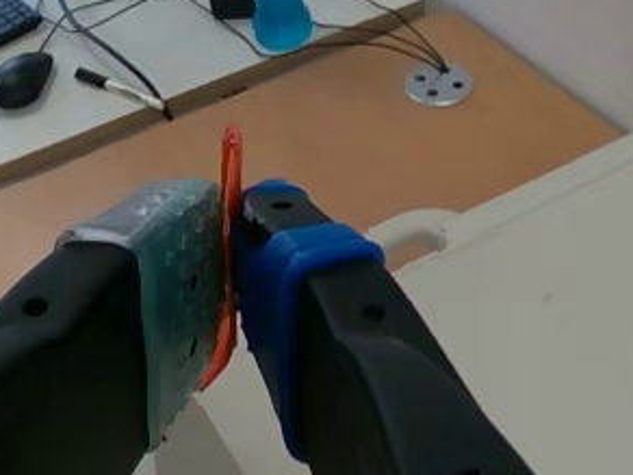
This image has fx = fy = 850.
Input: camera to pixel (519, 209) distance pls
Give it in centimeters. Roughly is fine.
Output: Roughly 49 cm from the viewpoint.
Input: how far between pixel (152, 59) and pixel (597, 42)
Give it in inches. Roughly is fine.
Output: Looks like 20 in.
